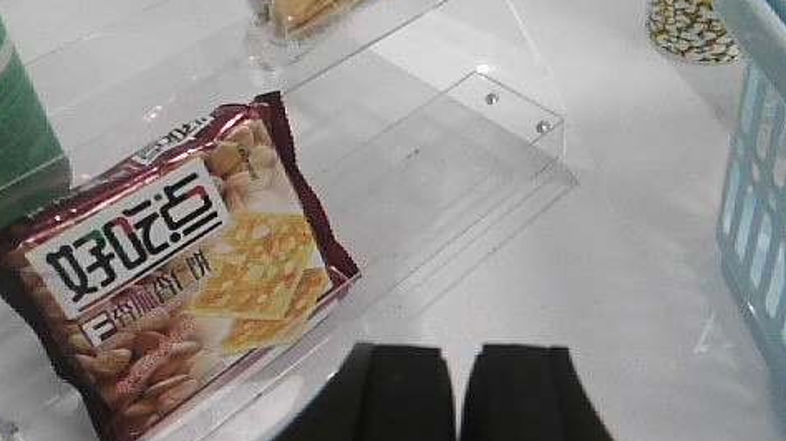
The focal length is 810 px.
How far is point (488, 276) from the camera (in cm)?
47.0
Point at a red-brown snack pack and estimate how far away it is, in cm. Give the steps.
Position in the image: (198, 256)
Edge pixels: (45, 348), (314, 194)
Span in pixels = sqrt((314 - 45)^2 + (348 - 194)^2) = 310 px
Physical span ≈ 13.8 cm
Depth = focal length * physical span / span in pixels = 810 * 13.8 / 310 = 36.1 cm
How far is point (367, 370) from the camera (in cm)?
10.7
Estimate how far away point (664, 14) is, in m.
0.60
